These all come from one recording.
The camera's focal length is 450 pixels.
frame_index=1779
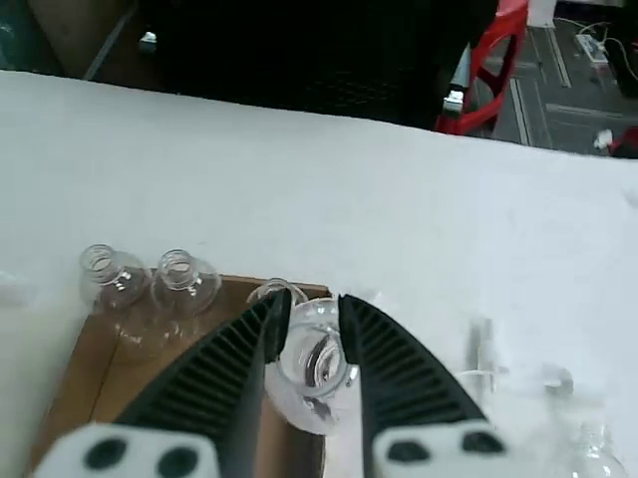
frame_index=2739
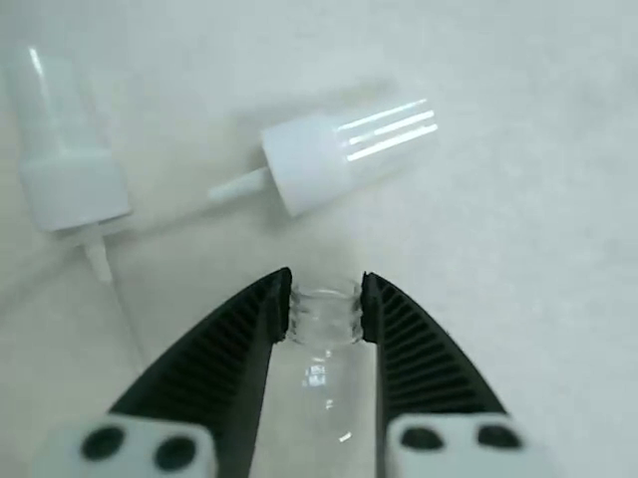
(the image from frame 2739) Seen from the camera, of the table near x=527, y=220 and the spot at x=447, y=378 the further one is the table near x=527, y=220.
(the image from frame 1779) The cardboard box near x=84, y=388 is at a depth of 29.5 cm.
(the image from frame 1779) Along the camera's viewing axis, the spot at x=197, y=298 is 25.9 cm out.
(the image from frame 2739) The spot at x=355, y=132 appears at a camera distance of 13.1 cm.
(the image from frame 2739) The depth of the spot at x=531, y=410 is 15.7 cm.
